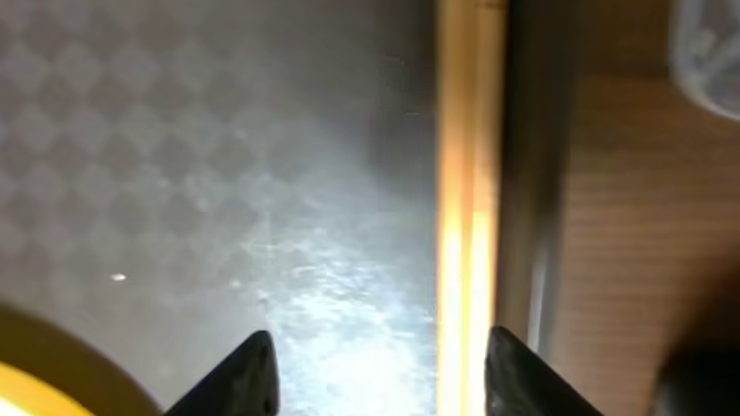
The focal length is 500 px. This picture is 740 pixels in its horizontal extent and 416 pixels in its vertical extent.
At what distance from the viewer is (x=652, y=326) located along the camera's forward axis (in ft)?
0.464

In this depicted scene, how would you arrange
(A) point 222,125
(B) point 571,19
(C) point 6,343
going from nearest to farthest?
1. (B) point 571,19
2. (A) point 222,125
3. (C) point 6,343

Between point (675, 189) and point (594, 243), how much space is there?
2.5cm

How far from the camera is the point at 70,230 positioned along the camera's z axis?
6.23 inches

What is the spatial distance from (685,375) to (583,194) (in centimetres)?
6.1

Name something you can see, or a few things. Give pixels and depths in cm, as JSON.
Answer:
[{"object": "chopsticks", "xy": [472, 148], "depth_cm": 13.2}]

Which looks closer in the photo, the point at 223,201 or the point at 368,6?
the point at 368,6

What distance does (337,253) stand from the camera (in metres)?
0.148

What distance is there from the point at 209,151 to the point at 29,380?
105 mm

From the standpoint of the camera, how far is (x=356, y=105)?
134 mm

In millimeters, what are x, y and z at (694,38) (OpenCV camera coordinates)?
(79, -41, 118)

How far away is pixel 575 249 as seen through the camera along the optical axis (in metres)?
0.139

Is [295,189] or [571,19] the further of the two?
[295,189]

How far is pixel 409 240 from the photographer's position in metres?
0.144

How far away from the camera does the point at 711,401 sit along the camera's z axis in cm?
12.9

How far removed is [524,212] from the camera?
0.450 feet

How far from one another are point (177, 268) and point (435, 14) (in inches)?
4.27

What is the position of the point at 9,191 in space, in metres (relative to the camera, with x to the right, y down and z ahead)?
(-0.115, -0.005, 0.157)
